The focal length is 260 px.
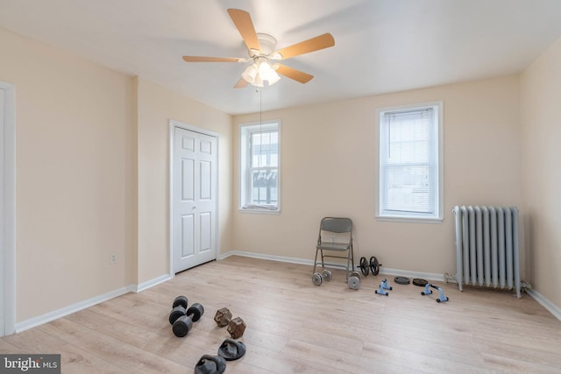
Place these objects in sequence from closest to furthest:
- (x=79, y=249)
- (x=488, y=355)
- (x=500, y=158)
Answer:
(x=488, y=355) < (x=79, y=249) < (x=500, y=158)

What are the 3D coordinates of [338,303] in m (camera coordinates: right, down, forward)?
(0.63, 1.26, 2.75)

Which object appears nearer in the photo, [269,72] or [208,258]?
[269,72]

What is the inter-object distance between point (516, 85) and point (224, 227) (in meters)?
4.59

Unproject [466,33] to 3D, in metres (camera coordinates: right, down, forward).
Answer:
(1.62, -1.34, 2.22)

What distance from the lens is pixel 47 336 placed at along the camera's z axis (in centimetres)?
214

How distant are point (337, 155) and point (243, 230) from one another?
2189 millimetres

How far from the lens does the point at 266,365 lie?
5.87ft

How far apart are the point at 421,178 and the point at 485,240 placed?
1.05m

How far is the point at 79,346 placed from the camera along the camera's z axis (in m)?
2.01

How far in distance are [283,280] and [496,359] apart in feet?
7.27

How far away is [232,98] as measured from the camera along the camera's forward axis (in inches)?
151

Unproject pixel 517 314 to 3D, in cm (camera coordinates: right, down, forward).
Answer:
(230, 124, 248)

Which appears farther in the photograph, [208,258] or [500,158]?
[208,258]

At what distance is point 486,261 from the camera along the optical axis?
2.93m

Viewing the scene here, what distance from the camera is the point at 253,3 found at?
186cm

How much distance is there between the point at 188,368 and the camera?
1763mm

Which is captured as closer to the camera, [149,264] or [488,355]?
[488,355]

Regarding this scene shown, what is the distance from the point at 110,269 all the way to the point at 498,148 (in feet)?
15.8

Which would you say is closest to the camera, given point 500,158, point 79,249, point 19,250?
point 19,250

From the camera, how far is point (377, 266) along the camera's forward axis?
11.7 ft

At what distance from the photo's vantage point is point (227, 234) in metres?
4.71

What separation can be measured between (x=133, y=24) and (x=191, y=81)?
45.2 inches
